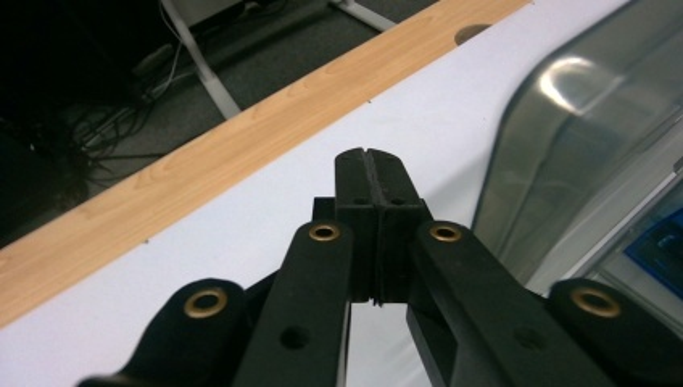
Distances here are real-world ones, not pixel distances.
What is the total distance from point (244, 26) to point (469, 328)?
202.9 cm

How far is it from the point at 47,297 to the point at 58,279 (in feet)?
0.045

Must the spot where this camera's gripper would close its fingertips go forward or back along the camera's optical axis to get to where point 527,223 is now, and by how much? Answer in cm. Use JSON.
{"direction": "forward", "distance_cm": 9.5}

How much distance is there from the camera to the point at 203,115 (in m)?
1.427

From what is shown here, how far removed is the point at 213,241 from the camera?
0.238m

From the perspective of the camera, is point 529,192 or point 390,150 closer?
point 529,192

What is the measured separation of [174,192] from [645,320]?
0.308 meters

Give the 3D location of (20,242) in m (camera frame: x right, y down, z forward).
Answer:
(-0.271, 0.041, 0.293)

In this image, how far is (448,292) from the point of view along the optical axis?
0.062 metres

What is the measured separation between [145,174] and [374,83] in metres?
0.230

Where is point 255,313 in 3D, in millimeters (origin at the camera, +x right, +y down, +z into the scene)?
(-17, 23, 67)

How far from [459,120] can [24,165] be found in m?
1.296

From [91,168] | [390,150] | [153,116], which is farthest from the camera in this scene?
[153,116]

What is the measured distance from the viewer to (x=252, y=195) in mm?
256

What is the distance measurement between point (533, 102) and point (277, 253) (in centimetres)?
21.7

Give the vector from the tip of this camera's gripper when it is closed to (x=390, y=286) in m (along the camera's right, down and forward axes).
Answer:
(0.003, 0.022, -0.021)

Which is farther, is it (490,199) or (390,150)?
(390,150)

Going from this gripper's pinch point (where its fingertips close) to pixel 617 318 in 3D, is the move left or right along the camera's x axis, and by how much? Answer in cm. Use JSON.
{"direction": "right", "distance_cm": 3.5}

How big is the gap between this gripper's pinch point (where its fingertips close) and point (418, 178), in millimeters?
135

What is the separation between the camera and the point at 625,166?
20.9 cm

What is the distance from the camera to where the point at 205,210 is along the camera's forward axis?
255mm

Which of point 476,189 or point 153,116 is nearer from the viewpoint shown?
point 476,189

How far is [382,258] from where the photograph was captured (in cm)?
8.9

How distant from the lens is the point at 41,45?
1169 millimetres

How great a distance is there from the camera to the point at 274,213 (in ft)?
0.796

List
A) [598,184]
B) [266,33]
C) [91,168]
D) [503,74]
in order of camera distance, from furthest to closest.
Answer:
1. [266,33]
2. [91,168]
3. [503,74]
4. [598,184]

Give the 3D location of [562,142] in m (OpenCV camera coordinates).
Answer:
(0.147, -0.034, 0.231)
